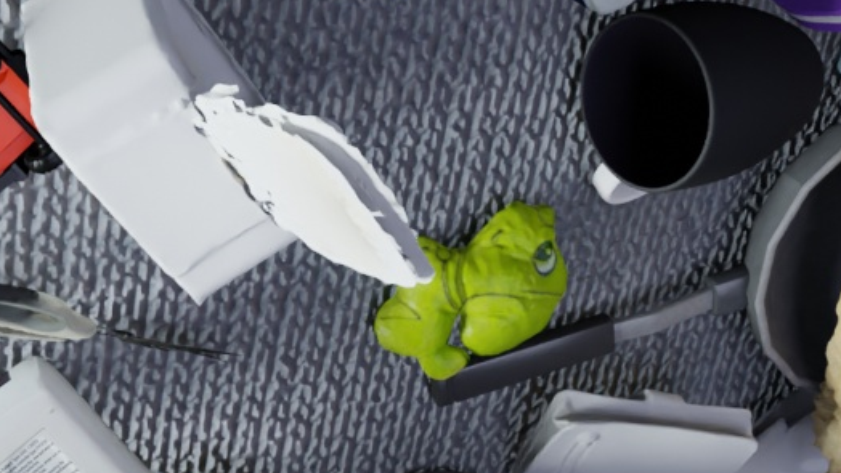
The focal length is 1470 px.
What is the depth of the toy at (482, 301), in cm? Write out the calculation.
Endpoints: (373, 330), (563, 259)
Physical size ≈ 9.7 cm
Apparent size = sqrt((563 - 373)^2 + (330 - 259)^2) = 203 px
Depth = focal length * physical size / apparent size = 1470 * 9.7 / 203 = 70.2 cm
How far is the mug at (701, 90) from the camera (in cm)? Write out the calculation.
Endpoints: (580, 91), (823, 91)
Physical size ≈ 11.6 cm
Apparent size = 823 - 580 = 243 px
Depth = focal length * physical size / apparent size = 1470 * 11.6 / 243 = 70.2 cm
